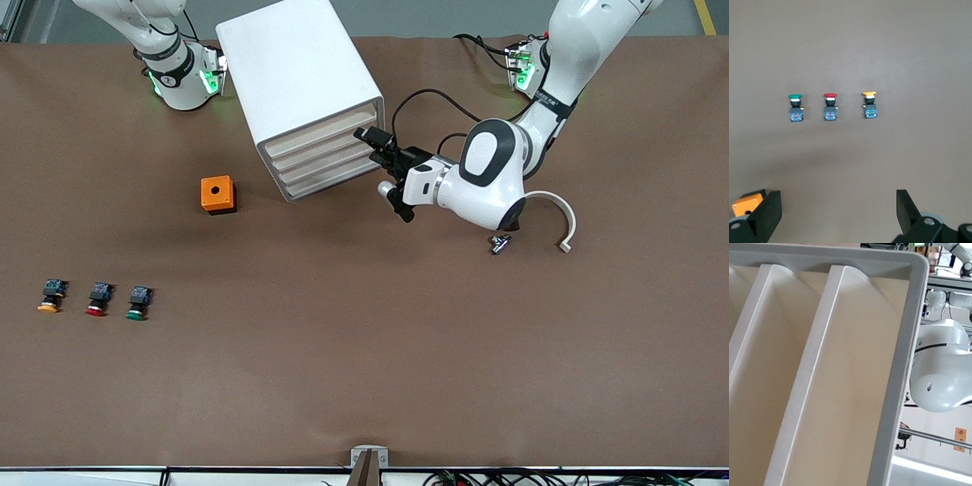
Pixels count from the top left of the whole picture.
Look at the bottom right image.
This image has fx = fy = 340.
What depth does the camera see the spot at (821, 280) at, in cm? Around 30.6cm
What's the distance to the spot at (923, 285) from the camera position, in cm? Around 26.7cm
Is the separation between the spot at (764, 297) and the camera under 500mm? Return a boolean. True
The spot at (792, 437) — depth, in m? Around 0.224m
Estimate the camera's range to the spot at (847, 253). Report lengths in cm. Around 28.6cm
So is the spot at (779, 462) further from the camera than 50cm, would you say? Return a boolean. False
